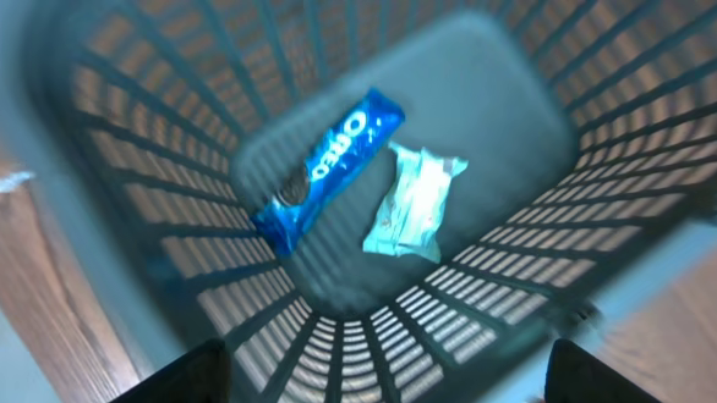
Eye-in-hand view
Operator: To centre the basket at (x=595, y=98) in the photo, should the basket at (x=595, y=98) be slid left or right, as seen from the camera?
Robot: Left
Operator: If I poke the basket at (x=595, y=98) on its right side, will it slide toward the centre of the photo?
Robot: Yes
